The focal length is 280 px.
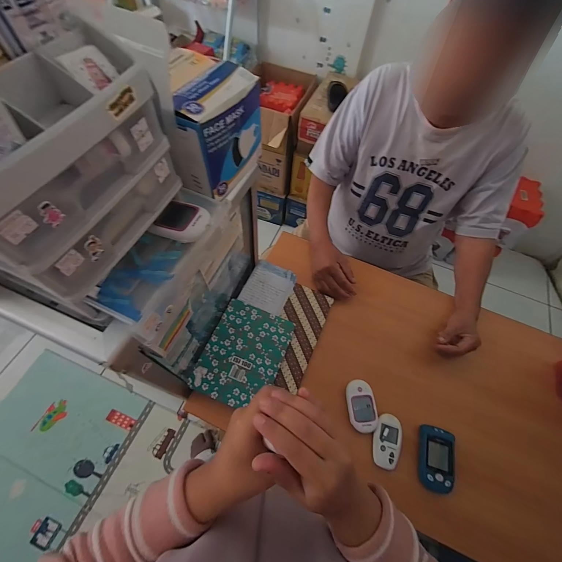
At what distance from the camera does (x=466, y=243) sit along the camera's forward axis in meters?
0.715

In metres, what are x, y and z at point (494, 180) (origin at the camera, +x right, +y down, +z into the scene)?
(0.514, -0.242, 0.677)

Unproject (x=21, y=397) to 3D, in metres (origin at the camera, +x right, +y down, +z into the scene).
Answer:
(-1.109, 0.500, 1.202)

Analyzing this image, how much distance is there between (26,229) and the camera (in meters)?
0.208

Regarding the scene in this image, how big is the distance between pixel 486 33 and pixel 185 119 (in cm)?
59.0

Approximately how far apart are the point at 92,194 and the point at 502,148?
0.811m

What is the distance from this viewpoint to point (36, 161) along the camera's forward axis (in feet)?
0.638

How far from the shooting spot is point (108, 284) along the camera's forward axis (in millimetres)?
328

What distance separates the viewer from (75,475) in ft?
3.687

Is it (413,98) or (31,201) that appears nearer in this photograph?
(31,201)

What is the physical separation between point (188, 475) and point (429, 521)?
0.534 meters

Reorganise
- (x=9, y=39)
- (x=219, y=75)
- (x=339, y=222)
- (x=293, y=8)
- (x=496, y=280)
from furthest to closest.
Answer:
(x=496, y=280)
(x=293, y=8)
(x=339, y=222)
(x=219, y=75)
(x=9, y=39)

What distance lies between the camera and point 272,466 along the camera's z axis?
9.15 inches

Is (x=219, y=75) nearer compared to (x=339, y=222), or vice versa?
(x=219, y=75)

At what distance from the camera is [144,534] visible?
0.270m

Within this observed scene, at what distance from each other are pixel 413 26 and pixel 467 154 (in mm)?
876

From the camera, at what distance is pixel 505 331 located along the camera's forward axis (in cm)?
68.8

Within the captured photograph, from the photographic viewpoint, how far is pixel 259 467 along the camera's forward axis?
229mm

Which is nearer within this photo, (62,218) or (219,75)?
(62,218)

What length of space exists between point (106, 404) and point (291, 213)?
1295 mm

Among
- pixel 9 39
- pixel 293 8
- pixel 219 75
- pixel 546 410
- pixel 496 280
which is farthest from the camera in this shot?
pixel 496 280

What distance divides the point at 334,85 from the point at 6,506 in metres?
2.119

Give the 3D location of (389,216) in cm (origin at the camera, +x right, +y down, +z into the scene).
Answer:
(30.2, -18.0, 78.0)
